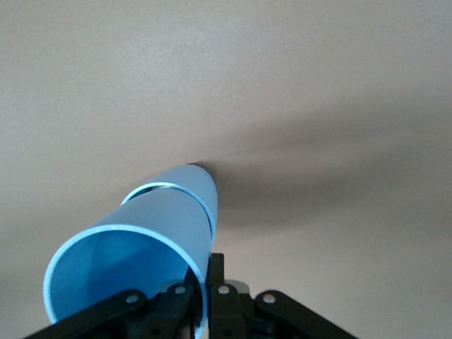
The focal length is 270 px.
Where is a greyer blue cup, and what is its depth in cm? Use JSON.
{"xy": [143, 246], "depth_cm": 20.4}
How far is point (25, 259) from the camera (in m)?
0.369
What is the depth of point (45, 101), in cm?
30.2
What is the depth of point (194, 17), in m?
0.265
